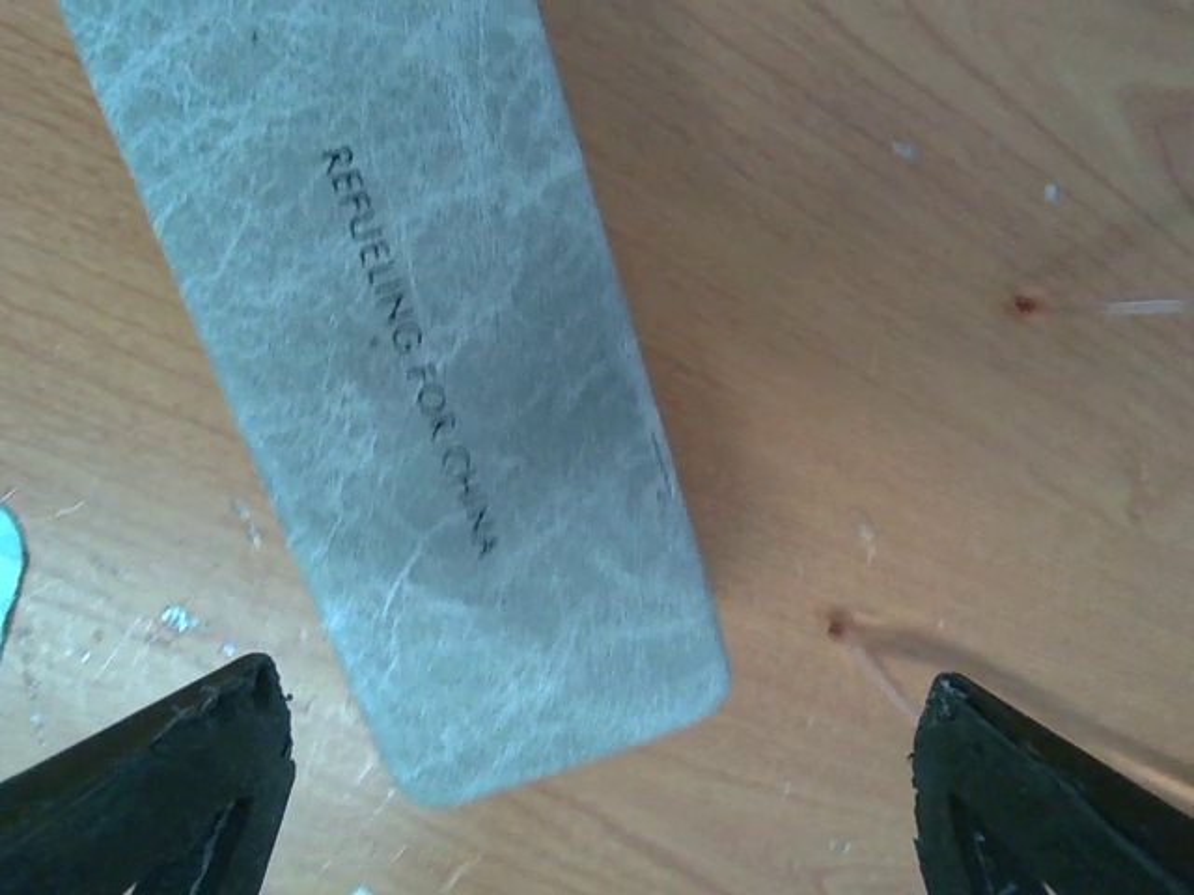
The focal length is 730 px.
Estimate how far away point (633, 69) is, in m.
0.142
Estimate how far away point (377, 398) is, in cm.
11.4
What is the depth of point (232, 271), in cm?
10.8
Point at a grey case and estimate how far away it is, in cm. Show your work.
Position in the image: (402, 373)
Edges: (235, 420), (613, 266)
Size in pixels = √((613 − 235)² + (420 − 266)²) = 408 px
Real size ≈ 6.3 cm
Distance = focal length × real size ÷ size in pixels = 730 × 6.3 ÷ 408 = 11.3 cm
